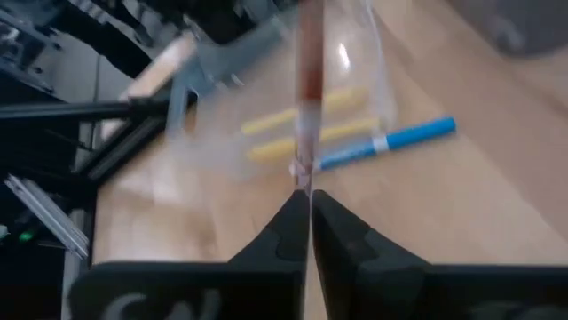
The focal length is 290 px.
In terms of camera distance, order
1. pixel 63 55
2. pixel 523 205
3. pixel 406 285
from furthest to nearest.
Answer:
pixel 63 55
pixel 523 205
pixel 406 285

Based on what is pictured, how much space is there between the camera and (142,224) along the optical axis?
377 mm

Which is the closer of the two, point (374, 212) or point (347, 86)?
point (374, 212)

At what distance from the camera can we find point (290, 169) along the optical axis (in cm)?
27.4

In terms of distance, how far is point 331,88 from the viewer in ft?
0.93

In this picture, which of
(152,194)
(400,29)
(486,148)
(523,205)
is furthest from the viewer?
(152,194)

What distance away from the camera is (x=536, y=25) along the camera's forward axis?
0.600ft

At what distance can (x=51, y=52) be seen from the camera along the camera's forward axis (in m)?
3.87

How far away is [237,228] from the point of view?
28.6 centimetres

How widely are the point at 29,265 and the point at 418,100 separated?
2.184 ft

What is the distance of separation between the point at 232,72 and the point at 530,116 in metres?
0.29

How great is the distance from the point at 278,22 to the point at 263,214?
229mm

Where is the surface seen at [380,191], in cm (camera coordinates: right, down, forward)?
(7.4, 2.5, 22.2)

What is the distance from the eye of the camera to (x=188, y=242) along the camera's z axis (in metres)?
0.32

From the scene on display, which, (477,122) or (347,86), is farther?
(347,86)

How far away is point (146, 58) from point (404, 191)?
2.35 m

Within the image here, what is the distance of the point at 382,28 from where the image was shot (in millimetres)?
279

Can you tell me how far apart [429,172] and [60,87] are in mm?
4502

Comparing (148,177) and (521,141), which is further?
(148,177)

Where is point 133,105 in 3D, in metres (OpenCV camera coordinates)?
(-0.202, -0.071, 0.386)

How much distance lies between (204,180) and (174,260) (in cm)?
9.4

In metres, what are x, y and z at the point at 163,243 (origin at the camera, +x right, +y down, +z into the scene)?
(-0.142, 0.099, 0.339)

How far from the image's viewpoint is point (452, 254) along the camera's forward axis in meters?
0.18
